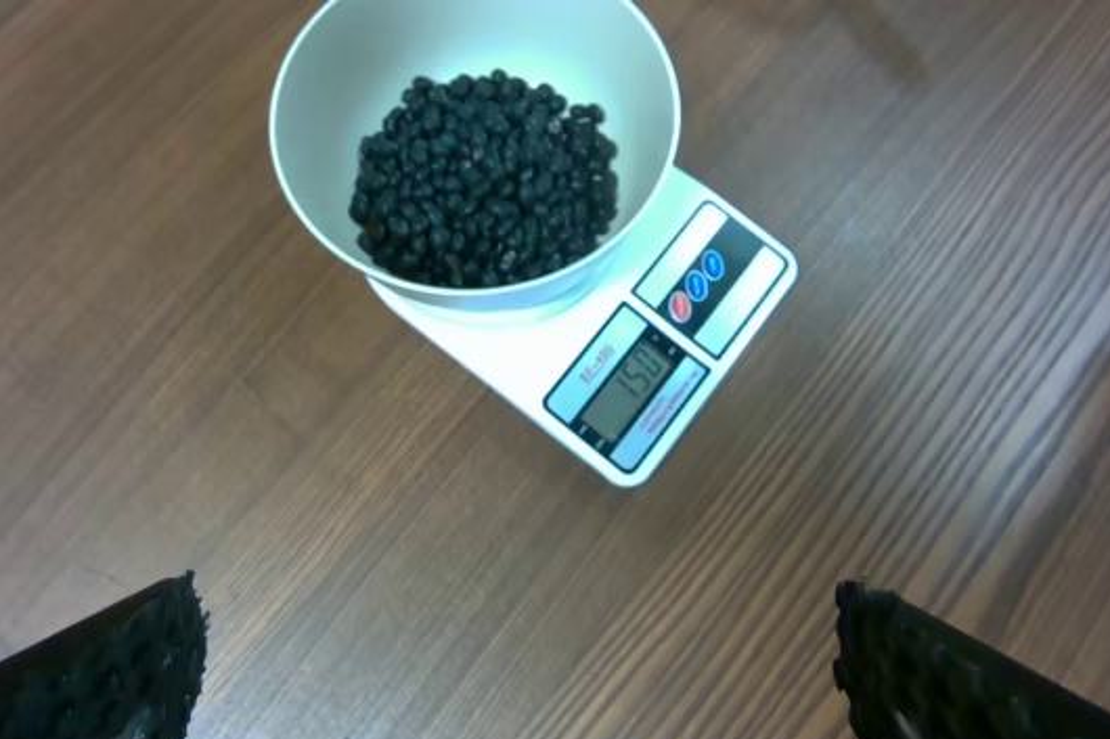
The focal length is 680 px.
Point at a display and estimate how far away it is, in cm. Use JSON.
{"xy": [646, 367], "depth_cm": 33.4}
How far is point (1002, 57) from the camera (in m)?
0.402
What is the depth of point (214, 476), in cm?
34.2
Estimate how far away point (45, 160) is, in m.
0.391
